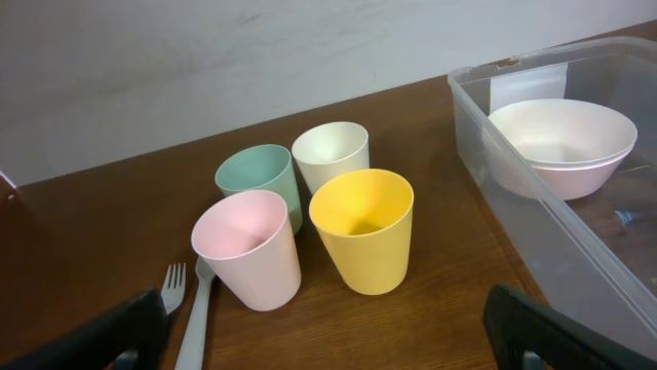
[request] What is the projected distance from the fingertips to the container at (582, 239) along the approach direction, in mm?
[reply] 73
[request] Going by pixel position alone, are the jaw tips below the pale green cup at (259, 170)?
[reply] yes
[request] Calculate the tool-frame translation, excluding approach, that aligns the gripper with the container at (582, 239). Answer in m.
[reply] 0.133 to the right and 0.030 down
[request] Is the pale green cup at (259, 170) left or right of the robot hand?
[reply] left
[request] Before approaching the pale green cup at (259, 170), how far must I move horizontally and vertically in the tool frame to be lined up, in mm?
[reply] 78 to the left and 74 down
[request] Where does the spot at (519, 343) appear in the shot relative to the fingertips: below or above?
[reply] below
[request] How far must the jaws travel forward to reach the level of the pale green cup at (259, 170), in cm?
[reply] 26.6
